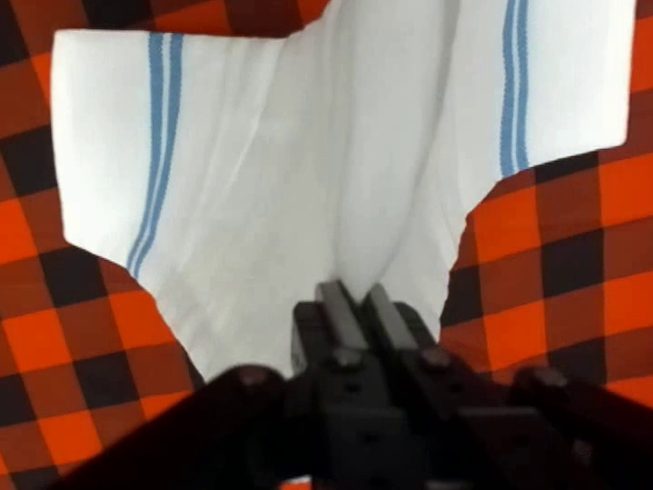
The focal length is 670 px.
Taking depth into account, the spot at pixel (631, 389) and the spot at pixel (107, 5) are 43.1 centimeters apart.
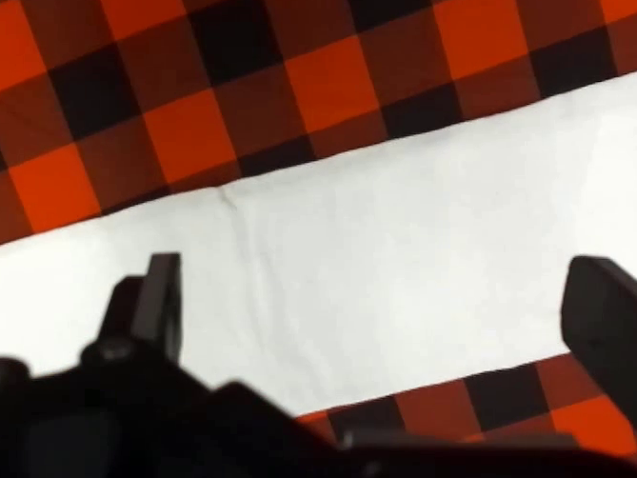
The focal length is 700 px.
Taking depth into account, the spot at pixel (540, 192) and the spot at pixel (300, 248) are 13.1 centimeters apart.
